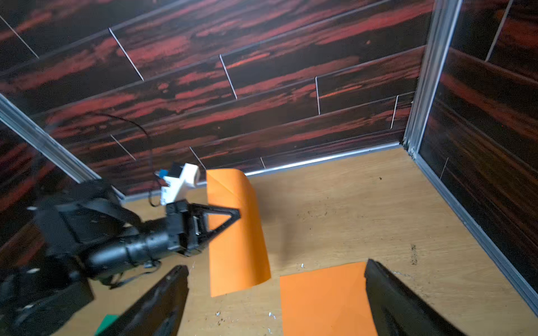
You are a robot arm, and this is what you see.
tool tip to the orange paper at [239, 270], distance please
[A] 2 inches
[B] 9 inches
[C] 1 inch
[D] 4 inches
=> [B] 9 inches
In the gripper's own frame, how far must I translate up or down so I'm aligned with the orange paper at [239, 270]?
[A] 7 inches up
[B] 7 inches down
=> [B] 7 inches down
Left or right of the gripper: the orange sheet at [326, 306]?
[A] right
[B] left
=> [A] right
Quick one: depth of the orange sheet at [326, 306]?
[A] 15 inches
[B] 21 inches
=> [A] 15 inches
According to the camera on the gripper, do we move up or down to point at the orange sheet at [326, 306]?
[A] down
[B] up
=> [A] down
